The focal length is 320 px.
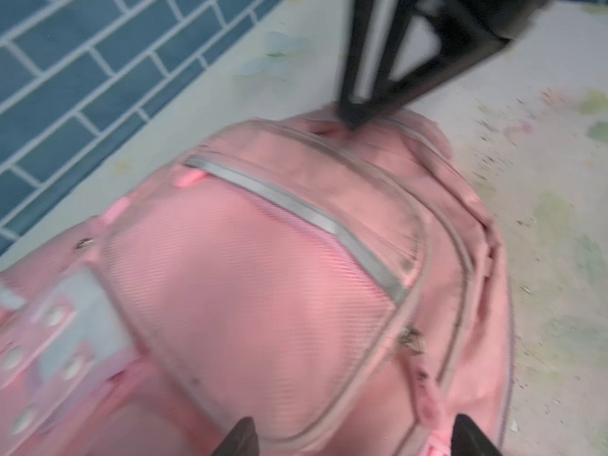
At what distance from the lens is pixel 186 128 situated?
1.505 ft

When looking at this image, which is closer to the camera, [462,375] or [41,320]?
[462,375]

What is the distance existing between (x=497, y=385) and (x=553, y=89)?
0.311 metres

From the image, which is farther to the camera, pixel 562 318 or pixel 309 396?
pixel 562 318

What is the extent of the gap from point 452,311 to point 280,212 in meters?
0.112

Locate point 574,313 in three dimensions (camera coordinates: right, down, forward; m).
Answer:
(0.195, 0.058, 0.201)

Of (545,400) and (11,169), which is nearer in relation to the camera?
(545,400)

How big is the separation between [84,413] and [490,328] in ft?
0.727

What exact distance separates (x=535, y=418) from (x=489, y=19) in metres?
0.213

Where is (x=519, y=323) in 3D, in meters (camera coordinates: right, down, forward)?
(0.158, 0.066, 0.210)

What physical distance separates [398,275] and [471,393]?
0.072m

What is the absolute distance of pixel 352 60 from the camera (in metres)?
0.153

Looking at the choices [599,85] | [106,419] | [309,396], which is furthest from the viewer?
[599,85]

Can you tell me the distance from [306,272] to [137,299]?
102mm

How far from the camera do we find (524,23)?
0.106 metres

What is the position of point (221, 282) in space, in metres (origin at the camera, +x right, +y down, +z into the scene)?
(-0.044, 0.029, 0.185)

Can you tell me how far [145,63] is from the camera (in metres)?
0.496

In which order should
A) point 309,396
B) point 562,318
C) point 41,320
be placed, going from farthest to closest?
point 41,320, point 562,318, point 309,396

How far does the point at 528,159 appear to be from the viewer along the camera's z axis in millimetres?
277

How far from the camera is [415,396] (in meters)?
0.143

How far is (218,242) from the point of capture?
20.1 cm

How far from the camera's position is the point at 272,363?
14.9cm

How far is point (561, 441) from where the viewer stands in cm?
16.9
